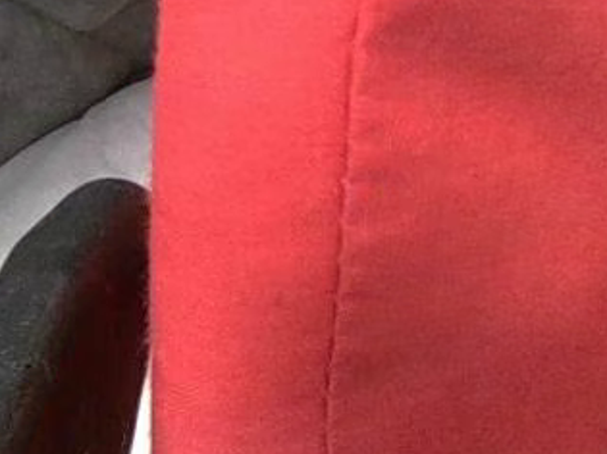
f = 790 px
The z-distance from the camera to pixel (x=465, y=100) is 6.2cm.
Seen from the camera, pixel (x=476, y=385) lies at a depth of 7.1cm.
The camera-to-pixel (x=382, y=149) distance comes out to 6.0cm.
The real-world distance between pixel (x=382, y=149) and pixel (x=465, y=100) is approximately 0.9cm.
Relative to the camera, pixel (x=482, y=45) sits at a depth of 6.3cm.
